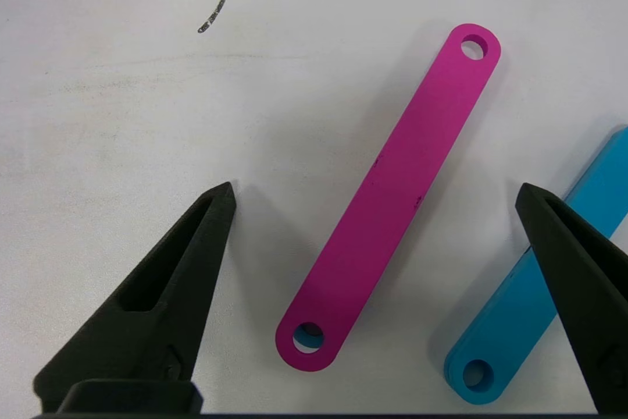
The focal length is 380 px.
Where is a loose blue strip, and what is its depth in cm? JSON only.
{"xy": [521, 304], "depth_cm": 12.2}
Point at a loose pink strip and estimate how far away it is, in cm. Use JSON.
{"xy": [388, 198], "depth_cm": 12.1}
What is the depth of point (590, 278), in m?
0.089
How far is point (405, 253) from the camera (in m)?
0.131
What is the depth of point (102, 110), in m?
0.132
